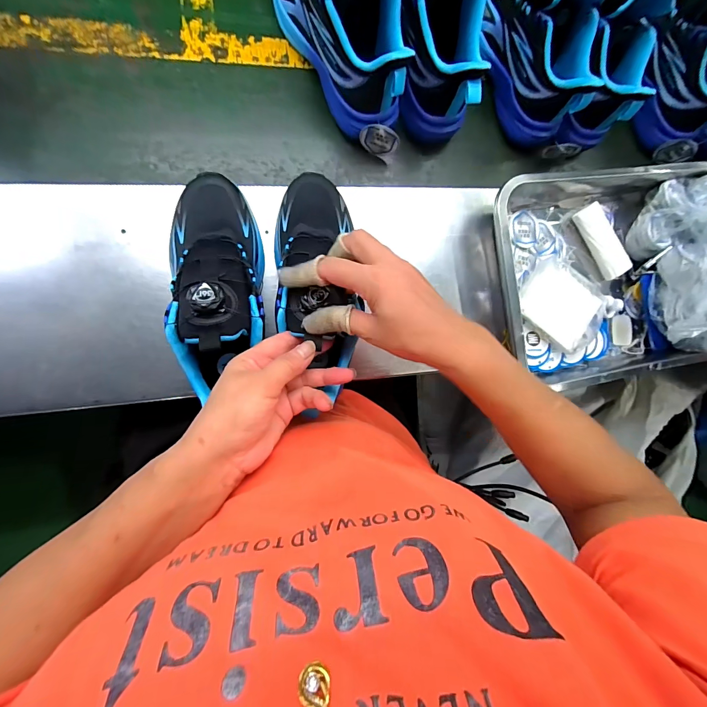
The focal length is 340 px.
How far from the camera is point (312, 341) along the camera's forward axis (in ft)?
0.93

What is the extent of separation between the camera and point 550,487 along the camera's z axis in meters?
0.28

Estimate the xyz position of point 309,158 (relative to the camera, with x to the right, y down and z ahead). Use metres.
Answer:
(-0.055, -0.246, 0.430)

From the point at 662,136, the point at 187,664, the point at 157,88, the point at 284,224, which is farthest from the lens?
the point at 662,136

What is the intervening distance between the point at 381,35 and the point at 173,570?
52.7cm

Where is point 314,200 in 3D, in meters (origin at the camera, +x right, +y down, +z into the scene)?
(-0.041, -0.160, 0.358)

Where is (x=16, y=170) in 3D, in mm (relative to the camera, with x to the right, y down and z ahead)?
(-364, -198, 368)

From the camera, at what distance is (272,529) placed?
193mm

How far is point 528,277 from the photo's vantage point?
1.474 ft

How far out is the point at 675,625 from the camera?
0.518ft

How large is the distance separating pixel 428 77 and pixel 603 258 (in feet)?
1.08

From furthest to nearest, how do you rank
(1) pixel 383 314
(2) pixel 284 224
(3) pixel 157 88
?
(3) pixel 157 88 > (2) pixel 284 224 > (1) pixel 383 314

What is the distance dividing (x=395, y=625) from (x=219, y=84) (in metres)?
0.55

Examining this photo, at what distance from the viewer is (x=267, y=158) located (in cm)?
41.9

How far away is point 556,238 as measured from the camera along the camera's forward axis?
46.8 centimetres

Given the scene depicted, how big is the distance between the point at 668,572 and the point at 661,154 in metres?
0.64

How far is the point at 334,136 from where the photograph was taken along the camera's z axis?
438 mm

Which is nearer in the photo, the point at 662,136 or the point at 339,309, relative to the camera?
the point at 339,309

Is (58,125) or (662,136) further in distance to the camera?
(662,136)

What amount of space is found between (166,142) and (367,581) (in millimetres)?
486

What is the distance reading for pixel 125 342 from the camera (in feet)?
1.23

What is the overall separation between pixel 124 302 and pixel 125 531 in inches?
10.23

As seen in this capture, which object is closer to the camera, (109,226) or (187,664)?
(187,664)
